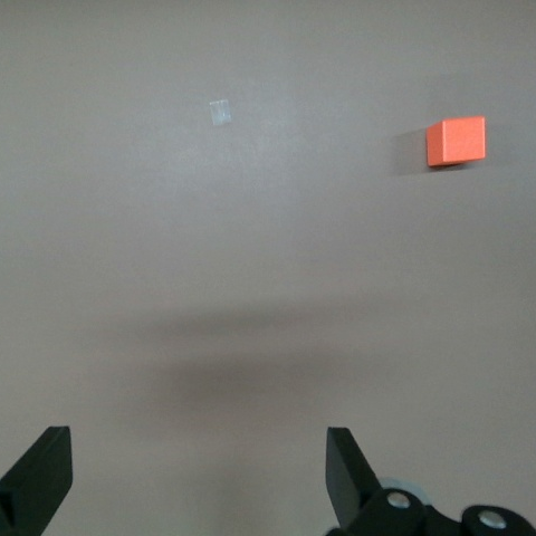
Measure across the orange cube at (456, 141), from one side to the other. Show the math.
Actual size ≈ 5.2 cm
Edges: (454, 119), (458, 163)
Apparent size = √((458 - 454)² + (163 - 119)²) = 44 px
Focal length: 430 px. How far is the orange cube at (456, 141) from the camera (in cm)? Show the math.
Distance from the camera = focal length · actual size / apparent size = 430 · 5.2 / 44 = 50.8 cm
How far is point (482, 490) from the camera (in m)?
0.618
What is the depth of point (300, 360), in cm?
60.2
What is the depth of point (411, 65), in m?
0.542
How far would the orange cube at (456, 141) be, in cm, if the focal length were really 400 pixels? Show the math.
Distance from the camera = focal length · actual size / apparent size = 400 · 5.2 / 44 = 47.3 cm
